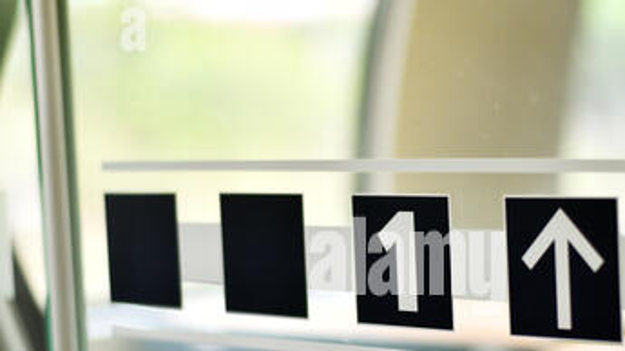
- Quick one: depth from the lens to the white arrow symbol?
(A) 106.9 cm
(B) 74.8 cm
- (B) 74.8 cm
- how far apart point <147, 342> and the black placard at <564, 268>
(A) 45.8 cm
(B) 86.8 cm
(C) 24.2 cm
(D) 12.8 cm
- (C) 24.2 cm
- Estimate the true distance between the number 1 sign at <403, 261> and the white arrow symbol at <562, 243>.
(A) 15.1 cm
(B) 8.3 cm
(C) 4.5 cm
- (B) 8.3 cm
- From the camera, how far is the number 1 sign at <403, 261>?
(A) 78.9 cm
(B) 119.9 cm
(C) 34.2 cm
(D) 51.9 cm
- (A) 78.9 cm
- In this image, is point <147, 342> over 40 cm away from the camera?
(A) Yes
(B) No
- (A) Yes
